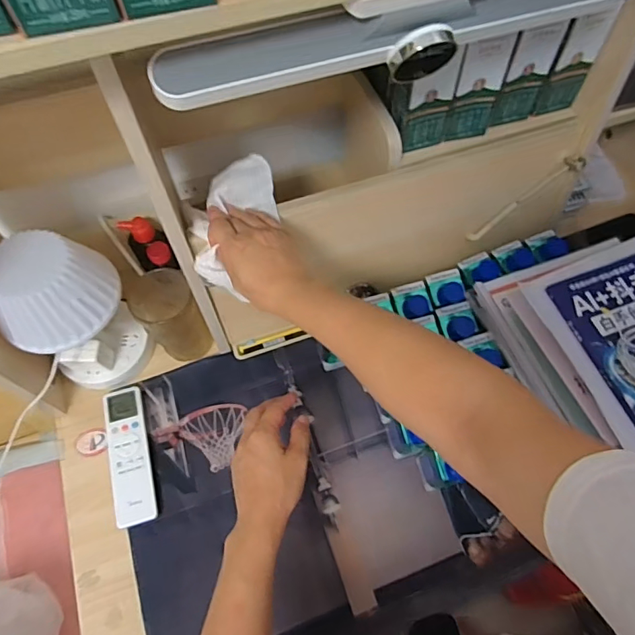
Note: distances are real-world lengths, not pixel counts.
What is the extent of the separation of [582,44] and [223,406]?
61.4 centimetres

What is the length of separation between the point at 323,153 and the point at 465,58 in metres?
0.268

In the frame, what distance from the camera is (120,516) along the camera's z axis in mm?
584

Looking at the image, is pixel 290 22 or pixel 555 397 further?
pixel 555 397

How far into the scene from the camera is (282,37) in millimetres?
349

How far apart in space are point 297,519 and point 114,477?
23.5cm

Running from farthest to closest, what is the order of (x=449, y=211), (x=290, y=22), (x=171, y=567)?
(x=449, y=211)
(x=171, y=567)
(x=290, y=22)

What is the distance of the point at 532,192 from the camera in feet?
2.152

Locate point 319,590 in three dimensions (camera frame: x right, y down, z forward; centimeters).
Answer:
(0.3, 32.0, 55.9)

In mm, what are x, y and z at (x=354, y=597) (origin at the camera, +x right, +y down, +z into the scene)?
(45, 329, 560)

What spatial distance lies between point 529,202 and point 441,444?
1.509 feet

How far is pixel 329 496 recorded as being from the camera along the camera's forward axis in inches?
24.10

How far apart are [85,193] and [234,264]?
0.360 m

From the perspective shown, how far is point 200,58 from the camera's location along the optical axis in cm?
34.1

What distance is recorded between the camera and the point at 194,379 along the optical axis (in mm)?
687

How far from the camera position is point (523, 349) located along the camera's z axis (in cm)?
57.1

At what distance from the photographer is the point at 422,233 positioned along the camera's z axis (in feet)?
2.159

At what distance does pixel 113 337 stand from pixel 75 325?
146 mm

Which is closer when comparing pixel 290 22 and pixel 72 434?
pixel 290 22

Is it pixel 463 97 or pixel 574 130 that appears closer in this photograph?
pixel 463 97

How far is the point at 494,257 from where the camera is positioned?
0.659 metres

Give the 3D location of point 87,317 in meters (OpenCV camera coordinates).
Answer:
(-0.253, 0.001, 0.543)

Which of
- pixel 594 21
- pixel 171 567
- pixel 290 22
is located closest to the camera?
pixel 290 22
